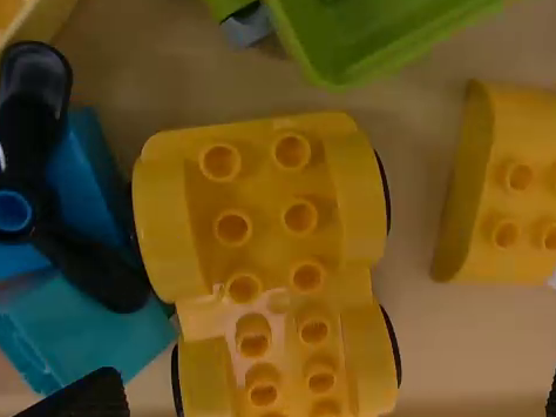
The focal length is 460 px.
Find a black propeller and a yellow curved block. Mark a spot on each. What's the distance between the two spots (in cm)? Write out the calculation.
Black propeller: at (33, 162), depth ≈ 9.6 cm
Yellow curved block: at (533, 185), depth ≈ 12.8 cm
Difference in the image plane ≈ 11.9 cm
Depth difference = 12.8 − 9.6 = 3.2 cm
Distance = √(difference in the image plane² + depth difference²) = √(11.9² + 3.2²) = 12.3 cm
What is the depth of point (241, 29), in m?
0.106
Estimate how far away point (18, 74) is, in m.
0.091
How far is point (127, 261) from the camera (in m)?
0.110
